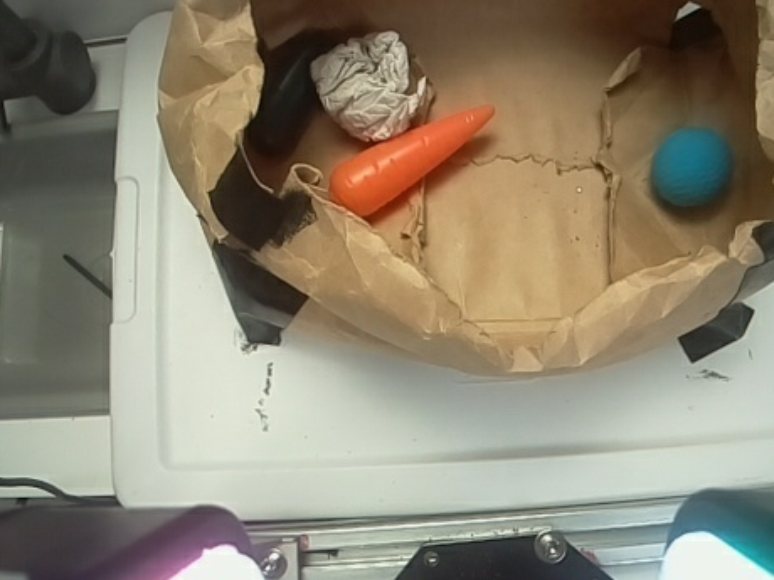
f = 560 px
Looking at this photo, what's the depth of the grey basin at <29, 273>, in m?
0.321 meters
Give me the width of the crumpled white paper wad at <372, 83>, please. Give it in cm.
5.2 centimeters
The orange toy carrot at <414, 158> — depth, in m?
0.288 meters
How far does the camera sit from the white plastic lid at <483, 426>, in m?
0.294 meters
